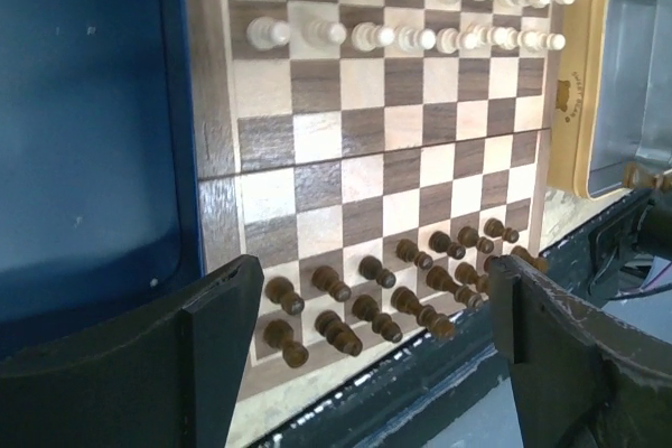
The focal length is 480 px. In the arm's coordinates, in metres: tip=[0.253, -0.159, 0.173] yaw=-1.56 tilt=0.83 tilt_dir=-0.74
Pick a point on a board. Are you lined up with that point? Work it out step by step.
Board: pixel (388, 146)
Spot straight below the gripper: (235, 176)
Offset right in the image ≈ 0.098 m
Offset up in the image ≈ 0.006 m
Image right, in the arm's axes = (cos(yaw), sin(yaw)) = (cos(-1.56), sin(-1.56)) = (0.011, -1.000)
Image up, in the arm's axes = (-sin(yaw), cos(yaw)) = (1.000, 0.011)
Move = offset right * image right + offset up * image up = 0.098 * (0.011, -1.000) + 0.006 * (1.000, 0.011) = (0.007, -0.098) m
Target = tip + move = (0.253, -0.159) + (0.007, -0.098) = (0.260, -0.257) m
Length of the move = sqrt(0.007^2 + (-0.098)^2) = 0.098 m
Lined up (within 0.02 m)? 0.098 >= 0.02, so no
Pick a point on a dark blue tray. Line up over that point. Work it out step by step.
Dark blue tray: pixel (62, 206)
Spot straight below the gripper: (235, 176)
Offset right in the image ≈ -0.077 m
Offset up in the image ≈ -0.008 m
Image right, in the arm's axes = (cos(yaw), sin(yaw)) = (cos(-1.56), sin(-1.56)) = (0.011, -1.000)
Image up, in the arm's axes = (-sin(yaw), cos(yaw)) = (1.000, 0.011)
Move = offset right * image right + offset up * image up = -0.077 * (0.011, -1.000) + (-0.008) * (1.000, 0.011) = (-0.009, 0.077) m
Target = tip + move = (0.253, -0.159) + (-0.009, 0.077) = (0.244, -0.082) m
Length of the move = sqrt((-0.009)^2 + 0.077^2) = 0.078 m
Lined up already (within 0.02 m)? 0.078 >= 0.02, so no
